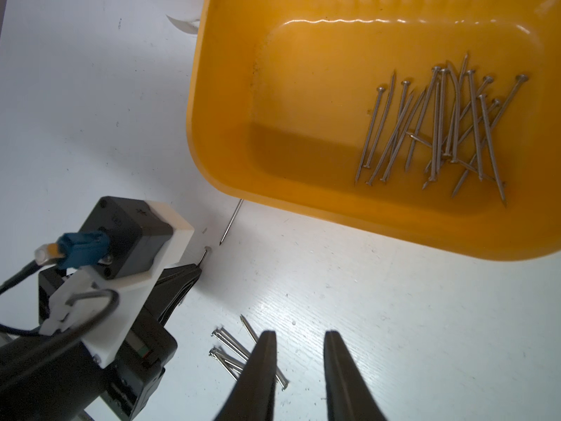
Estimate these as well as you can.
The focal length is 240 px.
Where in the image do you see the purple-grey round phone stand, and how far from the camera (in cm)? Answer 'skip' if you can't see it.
skip
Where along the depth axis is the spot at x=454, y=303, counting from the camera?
17.3 centimetres
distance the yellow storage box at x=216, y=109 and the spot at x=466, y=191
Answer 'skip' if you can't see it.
20.0 centimetres
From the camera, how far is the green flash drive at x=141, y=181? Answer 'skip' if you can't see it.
skip
